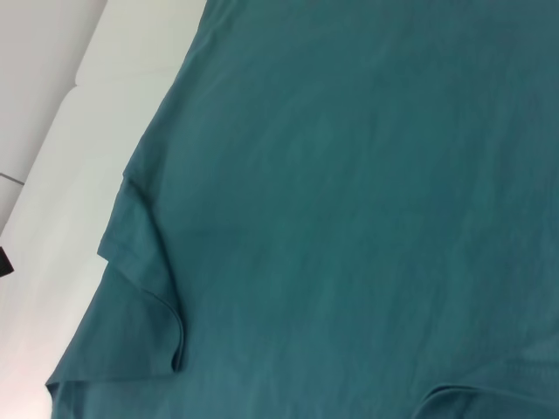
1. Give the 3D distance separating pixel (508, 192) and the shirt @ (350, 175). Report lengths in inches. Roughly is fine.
approximately 4 inches
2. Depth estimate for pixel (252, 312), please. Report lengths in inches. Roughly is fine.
approximately 15 inches
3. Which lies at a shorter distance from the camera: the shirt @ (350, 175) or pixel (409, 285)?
pixel (409, 285)
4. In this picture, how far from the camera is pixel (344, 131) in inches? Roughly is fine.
approximately 15 inches
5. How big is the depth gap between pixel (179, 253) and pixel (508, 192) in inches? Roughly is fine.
approximately 6 inches
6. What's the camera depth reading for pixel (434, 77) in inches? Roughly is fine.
approximately 14 inches
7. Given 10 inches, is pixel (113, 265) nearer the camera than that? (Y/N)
N
